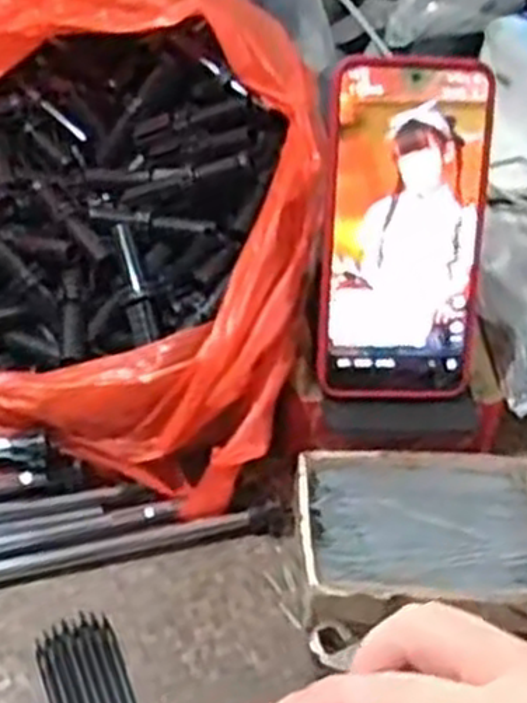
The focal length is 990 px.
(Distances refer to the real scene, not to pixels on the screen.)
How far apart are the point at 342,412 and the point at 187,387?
9.0 cm

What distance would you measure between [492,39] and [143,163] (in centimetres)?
31.6

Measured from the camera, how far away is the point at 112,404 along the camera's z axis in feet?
1.58

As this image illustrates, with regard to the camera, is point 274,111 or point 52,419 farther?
point 274,111

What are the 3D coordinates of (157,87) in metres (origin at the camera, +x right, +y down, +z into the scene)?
(-0.059, -0.147, 0.559)

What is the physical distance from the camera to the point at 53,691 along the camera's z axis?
1.445 feet

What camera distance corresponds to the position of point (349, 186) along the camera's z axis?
18.77 inches

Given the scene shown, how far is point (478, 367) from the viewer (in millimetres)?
537

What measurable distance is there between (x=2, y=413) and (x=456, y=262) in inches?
9.29

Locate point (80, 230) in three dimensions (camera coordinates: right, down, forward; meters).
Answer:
(-0.096, -0.064, 0.524)

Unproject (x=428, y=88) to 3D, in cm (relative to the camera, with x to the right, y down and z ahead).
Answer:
(7.8, -12.3, 47.0)

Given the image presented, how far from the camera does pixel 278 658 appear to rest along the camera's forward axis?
0.46m

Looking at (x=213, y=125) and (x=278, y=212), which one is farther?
(x=213, y=125)

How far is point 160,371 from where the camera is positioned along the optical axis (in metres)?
0.48

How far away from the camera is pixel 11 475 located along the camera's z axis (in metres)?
0.49

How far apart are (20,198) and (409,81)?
217 millimetres

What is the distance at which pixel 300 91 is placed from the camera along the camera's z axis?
0.55 meters

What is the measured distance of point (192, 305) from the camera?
1.601 ft

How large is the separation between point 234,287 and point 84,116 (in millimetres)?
176

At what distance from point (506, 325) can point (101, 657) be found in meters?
0.28
